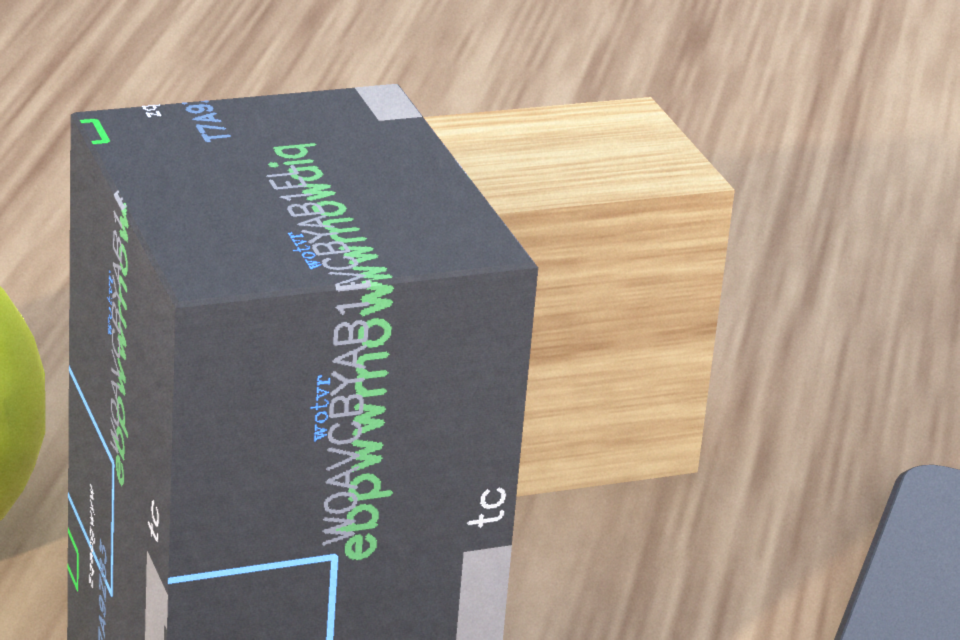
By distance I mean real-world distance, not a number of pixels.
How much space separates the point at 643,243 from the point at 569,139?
3.5 cm

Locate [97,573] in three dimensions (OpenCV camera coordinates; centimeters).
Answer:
(-7.6, 5.0, 58.6)

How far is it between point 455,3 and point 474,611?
1.368ft

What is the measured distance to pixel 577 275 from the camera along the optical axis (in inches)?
26.32

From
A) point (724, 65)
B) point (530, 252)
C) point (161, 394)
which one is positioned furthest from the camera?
point (724, 65)

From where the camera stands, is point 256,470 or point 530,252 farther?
point 530,252

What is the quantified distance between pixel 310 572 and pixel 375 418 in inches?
1.31

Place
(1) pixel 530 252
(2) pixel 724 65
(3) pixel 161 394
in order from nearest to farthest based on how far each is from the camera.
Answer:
(3) pixel 161 394 < (1) pixel 530 252 < (2) pixel 724 65

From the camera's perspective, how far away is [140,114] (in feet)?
1.85

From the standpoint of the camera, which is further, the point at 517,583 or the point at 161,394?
the point at 517,583

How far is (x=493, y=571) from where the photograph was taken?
21.81 inches

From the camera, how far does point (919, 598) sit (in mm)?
655

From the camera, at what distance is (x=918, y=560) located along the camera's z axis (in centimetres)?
66.9

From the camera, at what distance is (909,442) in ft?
2.39

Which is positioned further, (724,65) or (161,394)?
(724,65)

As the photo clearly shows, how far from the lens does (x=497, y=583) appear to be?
556 millimetres

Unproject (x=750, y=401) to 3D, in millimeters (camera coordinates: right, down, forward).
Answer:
(68, 21, 741)

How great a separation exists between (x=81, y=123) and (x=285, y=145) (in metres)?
0.04

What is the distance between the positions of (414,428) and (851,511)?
0.649ft

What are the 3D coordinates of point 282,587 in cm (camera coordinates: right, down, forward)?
(-3.6, 4.9, 53.8)

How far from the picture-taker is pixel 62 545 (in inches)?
26.10

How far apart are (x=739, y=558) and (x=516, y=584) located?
0.05 meters

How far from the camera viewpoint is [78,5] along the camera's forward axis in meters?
0.92
